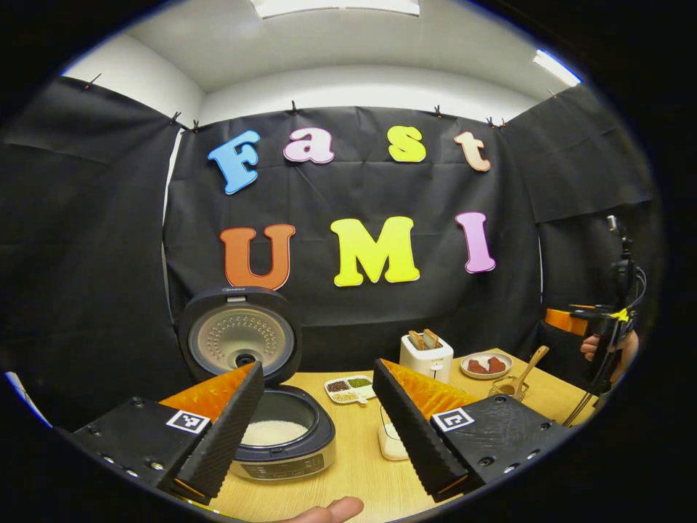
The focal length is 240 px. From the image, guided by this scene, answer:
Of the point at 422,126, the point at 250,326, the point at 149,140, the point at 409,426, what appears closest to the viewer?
the point at 409,426

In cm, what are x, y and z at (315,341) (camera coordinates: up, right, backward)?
(-32.9, -11.4, -78.5)

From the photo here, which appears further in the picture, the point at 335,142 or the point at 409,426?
the point at 335,142

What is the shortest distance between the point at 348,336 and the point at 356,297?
6.49 inches

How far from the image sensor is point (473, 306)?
2.668 feet

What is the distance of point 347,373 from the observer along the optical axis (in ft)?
2.362

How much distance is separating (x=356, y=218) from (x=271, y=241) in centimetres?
33.3

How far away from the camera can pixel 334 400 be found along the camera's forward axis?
1.692 ft

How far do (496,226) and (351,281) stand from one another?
69.7 centimetres

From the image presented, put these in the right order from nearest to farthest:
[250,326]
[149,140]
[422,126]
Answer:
[250,326] < [149,140] < [422,126]

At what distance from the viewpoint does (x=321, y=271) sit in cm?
83.1

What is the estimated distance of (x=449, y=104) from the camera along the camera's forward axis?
1034 millimetres

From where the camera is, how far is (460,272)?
830 millimetres

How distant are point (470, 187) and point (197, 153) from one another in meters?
1.273

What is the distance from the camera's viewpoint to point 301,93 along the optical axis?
3.367 feet

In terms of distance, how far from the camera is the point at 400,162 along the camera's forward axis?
898 millimetres

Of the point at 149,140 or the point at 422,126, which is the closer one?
the point at 149,140

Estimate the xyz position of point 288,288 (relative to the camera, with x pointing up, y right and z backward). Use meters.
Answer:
(-0.109, -0.216, -0.812)

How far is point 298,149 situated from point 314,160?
0.094 meters

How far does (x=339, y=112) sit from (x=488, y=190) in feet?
2.631

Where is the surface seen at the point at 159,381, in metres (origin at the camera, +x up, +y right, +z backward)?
(-0.564, -0.750, -0.574)

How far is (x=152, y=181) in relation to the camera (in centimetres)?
65.5
